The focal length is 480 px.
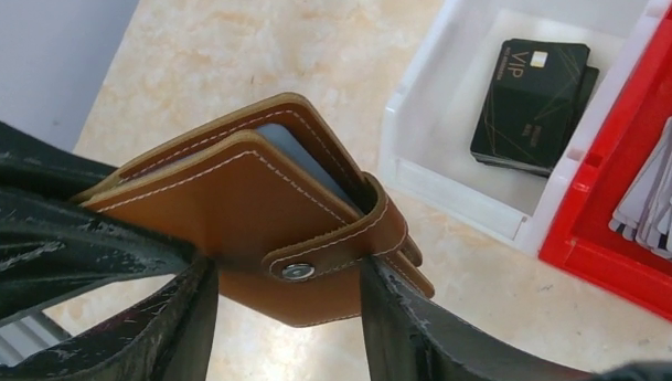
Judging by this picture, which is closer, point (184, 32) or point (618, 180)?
point (618, 180)

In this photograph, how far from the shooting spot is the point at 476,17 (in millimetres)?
353

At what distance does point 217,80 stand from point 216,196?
0.396 metres

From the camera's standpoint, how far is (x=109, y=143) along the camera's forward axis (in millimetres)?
524

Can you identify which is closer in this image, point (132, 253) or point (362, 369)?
point (132, 253)

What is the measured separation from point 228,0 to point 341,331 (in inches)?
14.20

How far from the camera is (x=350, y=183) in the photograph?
0.429 ft

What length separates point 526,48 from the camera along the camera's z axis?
345mm

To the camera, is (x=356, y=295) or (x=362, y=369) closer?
(x=356, y=295)

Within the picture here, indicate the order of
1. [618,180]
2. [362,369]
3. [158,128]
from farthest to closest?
[158,128] > [362,369] > [618,180]

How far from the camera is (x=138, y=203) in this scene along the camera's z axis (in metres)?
0.121

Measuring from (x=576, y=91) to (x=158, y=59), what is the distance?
1.372 feet

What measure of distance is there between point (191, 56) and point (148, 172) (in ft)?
1.391

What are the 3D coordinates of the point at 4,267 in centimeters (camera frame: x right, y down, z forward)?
(-9.3, 2.2, 12.7)

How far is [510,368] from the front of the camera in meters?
0.068

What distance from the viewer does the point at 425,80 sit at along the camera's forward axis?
0.330 meters

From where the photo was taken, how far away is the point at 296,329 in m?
0.390

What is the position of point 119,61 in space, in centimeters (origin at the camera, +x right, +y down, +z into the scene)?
(-25.7, -15.3, 55.0)

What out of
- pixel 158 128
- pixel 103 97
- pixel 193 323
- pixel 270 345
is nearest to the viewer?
pixel 193 323

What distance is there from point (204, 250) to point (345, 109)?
297 mm

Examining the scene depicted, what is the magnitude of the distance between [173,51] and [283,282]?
0.439 meters

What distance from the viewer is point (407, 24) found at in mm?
418

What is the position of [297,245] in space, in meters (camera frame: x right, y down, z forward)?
(-0.011, 0.016, 0.137)
